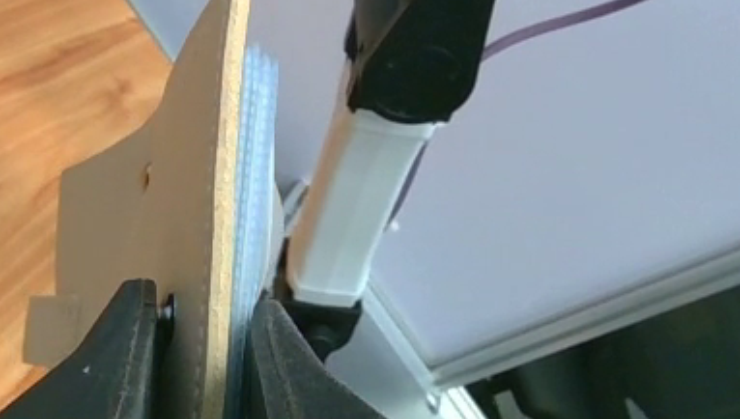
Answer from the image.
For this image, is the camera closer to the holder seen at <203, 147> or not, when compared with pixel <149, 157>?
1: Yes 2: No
1: Yes
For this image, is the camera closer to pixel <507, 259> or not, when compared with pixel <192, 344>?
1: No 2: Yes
1: No
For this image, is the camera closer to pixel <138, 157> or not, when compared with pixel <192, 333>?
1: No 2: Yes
1: No
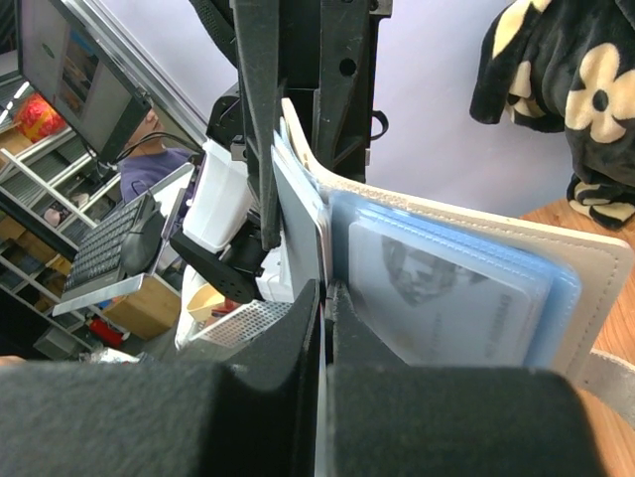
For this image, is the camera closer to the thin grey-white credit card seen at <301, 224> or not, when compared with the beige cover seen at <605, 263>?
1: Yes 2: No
2: No
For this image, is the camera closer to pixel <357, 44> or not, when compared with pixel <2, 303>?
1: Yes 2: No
1: Yes
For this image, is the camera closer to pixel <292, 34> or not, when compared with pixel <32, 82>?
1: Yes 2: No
1: Yes
